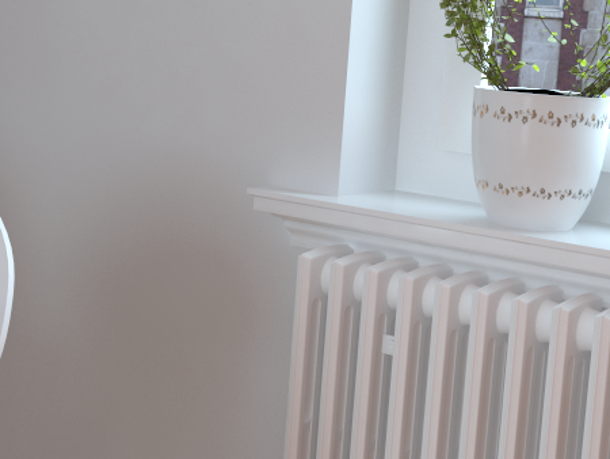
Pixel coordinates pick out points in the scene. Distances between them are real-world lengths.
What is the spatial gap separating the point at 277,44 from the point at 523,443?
80 cm

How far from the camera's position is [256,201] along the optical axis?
6.78ft

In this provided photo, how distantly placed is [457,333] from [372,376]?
158 mm

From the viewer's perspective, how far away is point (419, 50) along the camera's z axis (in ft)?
6.98

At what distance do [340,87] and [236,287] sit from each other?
42cm

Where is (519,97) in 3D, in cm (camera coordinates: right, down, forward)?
(32, -20, 175)

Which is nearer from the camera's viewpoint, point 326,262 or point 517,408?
point 517,408

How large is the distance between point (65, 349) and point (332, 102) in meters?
0.82

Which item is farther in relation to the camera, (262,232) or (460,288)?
(262,232)

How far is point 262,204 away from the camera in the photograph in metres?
2.06

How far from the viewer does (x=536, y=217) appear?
180cm

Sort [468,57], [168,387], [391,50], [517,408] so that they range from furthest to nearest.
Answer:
[168,387] > [391,50] > [468,57] > [517,408]

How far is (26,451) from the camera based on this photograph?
2564 millimetres

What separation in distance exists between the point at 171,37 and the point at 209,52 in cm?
10

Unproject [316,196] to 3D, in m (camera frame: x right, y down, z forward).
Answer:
(0.02, -0.06, 2.03)

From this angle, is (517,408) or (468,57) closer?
(517,408)

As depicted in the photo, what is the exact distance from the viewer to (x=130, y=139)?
231 centimetres

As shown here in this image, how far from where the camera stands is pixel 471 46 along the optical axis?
1878mm

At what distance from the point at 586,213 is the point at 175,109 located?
2.56 feet

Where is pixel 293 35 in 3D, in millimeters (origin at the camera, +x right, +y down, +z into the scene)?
(-20, -334, 2063)

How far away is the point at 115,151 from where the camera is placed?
92.1 inches

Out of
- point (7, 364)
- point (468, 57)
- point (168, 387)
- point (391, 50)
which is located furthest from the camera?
point (7, 364)

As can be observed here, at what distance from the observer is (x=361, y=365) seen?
1.87 meters
